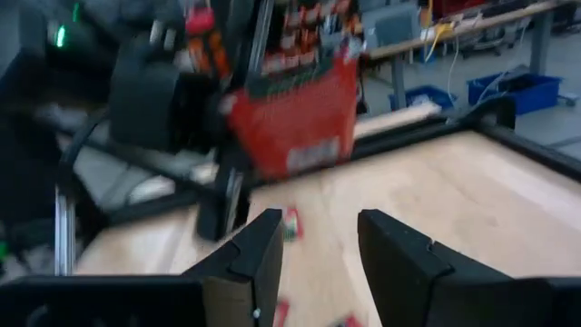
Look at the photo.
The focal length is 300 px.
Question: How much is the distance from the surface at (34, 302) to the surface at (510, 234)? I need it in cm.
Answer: 39.1cm

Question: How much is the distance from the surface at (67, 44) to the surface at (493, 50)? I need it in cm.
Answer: 438.7cm

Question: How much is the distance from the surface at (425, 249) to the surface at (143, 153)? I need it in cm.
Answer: 14.8cm

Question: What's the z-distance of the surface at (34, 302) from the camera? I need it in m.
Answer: 0.036m

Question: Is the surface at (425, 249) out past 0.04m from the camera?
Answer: Yes

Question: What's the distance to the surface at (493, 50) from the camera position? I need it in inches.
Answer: 137.7in

